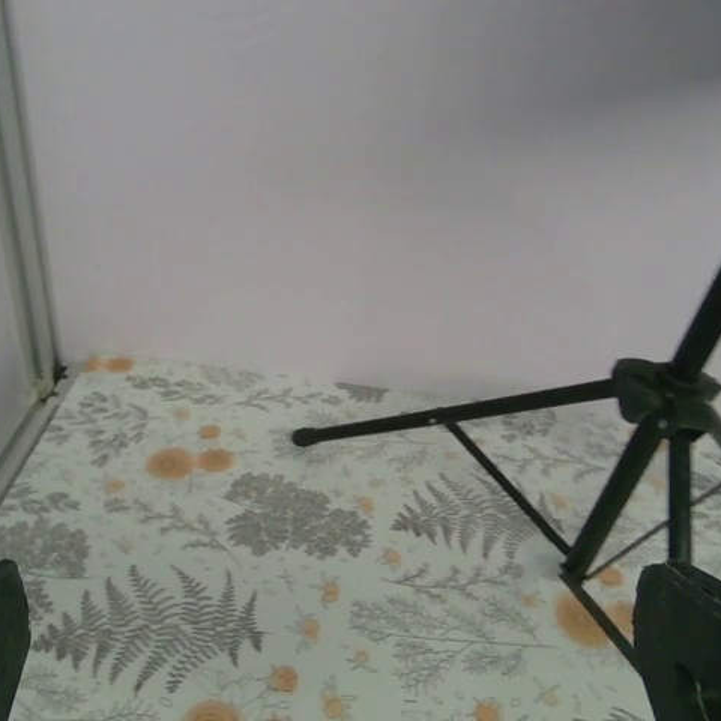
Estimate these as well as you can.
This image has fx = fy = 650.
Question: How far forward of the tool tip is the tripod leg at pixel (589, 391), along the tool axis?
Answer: about 297 mm

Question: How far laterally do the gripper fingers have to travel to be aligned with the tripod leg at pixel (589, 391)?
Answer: right 166 mm

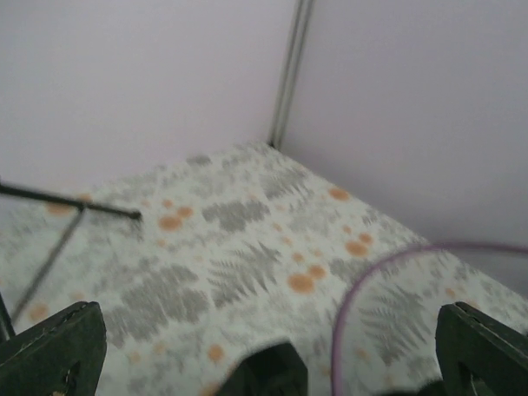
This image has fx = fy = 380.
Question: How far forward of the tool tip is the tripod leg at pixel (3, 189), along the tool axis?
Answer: about 236 mm

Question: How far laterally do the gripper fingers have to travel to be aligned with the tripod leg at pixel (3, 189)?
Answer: left 246 mm

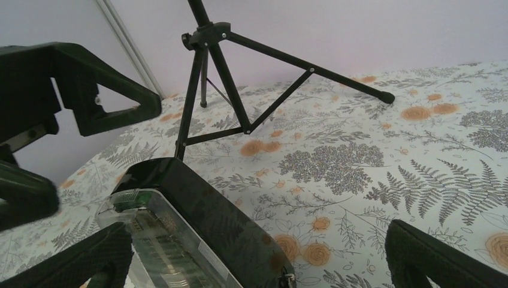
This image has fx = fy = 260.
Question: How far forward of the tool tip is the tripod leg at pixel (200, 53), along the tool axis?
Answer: about 321 mm

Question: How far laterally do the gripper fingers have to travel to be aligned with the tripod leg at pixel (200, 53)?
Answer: left 90 mm

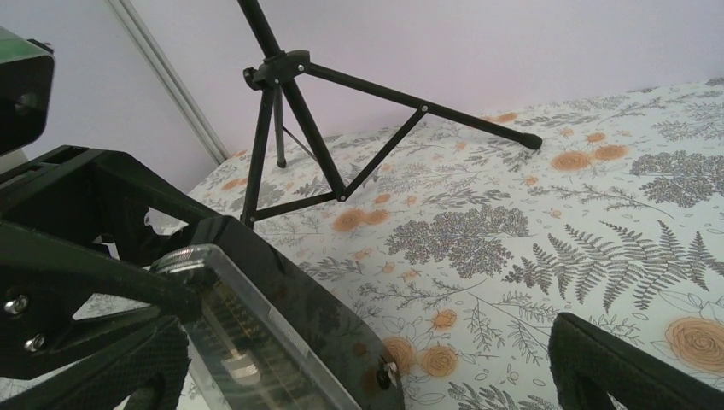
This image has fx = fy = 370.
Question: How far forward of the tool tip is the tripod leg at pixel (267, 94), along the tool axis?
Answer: about 328 mm

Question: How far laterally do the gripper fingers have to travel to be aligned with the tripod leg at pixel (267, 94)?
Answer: left 113 mm

